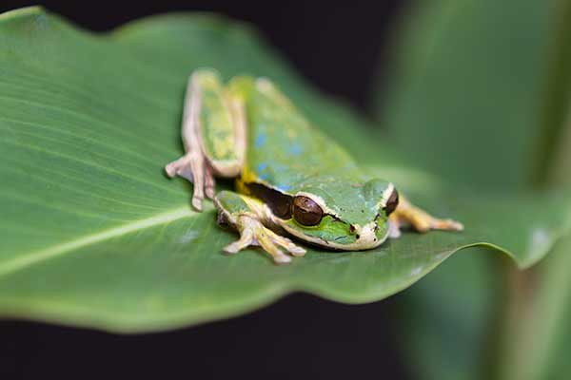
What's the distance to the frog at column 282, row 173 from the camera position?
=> Its depth is about 17.2 centimetres.
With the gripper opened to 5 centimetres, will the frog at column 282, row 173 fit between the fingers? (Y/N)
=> Y
